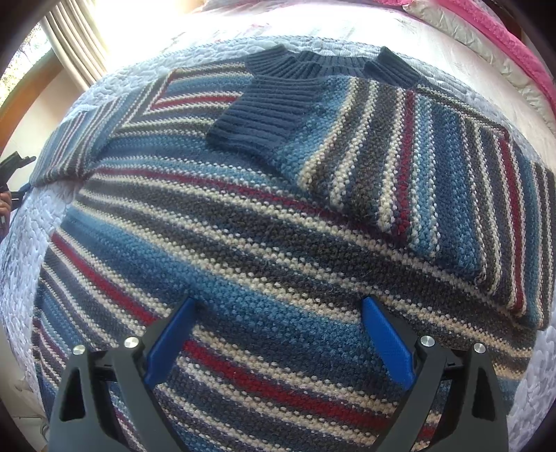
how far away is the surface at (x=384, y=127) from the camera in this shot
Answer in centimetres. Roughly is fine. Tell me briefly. Close to 12 centimeters.
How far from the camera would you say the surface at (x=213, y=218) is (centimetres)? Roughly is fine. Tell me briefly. Estimated at 12 centimeters.
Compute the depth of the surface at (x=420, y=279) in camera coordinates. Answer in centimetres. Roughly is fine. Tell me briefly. Around 10 centimeters.
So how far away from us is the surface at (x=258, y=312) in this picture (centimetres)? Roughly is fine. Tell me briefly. The surface at (x=258, y=312) sits about 10 centimeters away.
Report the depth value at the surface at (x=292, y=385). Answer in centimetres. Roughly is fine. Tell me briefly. That's 9 centimeters.
